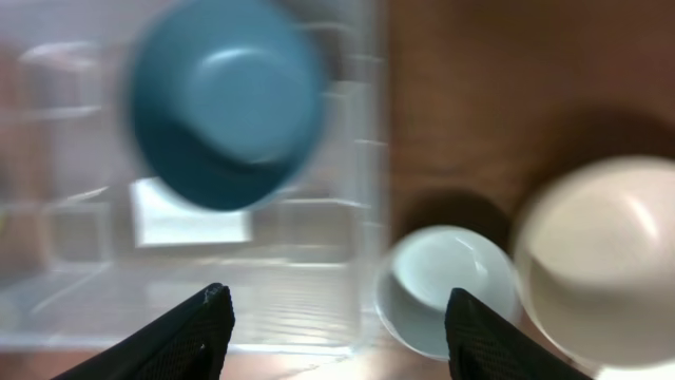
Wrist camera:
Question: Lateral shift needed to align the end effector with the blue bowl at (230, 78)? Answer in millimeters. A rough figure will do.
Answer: left 102

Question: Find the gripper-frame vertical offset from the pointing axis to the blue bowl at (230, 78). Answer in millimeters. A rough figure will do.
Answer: up 31

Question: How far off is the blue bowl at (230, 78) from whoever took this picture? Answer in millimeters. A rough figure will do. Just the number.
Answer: 327

